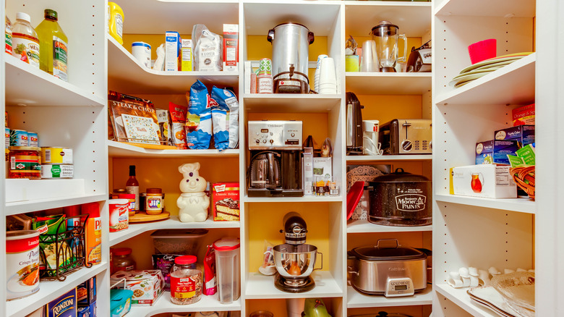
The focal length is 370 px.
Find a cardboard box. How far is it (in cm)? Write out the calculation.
Location: (484, 182)
Edges: (453, 178), (516, 186)
Size in pixels = √((516 − 453)² + (186 − 178)²) = 64 px
Real size ≈ 19.8 cm
Depth = focal length × real size / size in pixels = 370 × 19.8 / 64 = 114.5 cm
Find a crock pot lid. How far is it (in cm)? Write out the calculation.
Location: (387, 253)
Edges: (351, 252), (426, 255)
Size in pixels = √((426 − 351)² + (255 − 252)²) = 75 px
Real size ≈ 36.2 cm
Depth = focal length × real size / size in pixels = 370 × 36.2 / 75 = 178.6 cm
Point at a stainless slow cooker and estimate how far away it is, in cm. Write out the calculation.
Location: (387, 269)
Edges: (348, 266), (426, 272)
Size in pixels = √((426 − 348)² + (272 − 266)²) = 78 px
Real size ≈ 36.0 cm
Depth = focal length × real size / size in pixels = 370 × 36.0 / 78 = 170.8 cm
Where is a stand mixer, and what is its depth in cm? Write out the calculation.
Location: (295, 257)
Edges: (294, 212), (295, 292)
Size in pixels = √((295 − 294)² + (292 − 212)²) = 80 px
Real size ≈ 37.3 cm
Depth = focal length × real size / size in pixels = 370 × 37.3 / 80 = 172.5 cm
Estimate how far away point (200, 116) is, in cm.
170.7
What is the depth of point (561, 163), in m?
0.847
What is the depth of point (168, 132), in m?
1.779
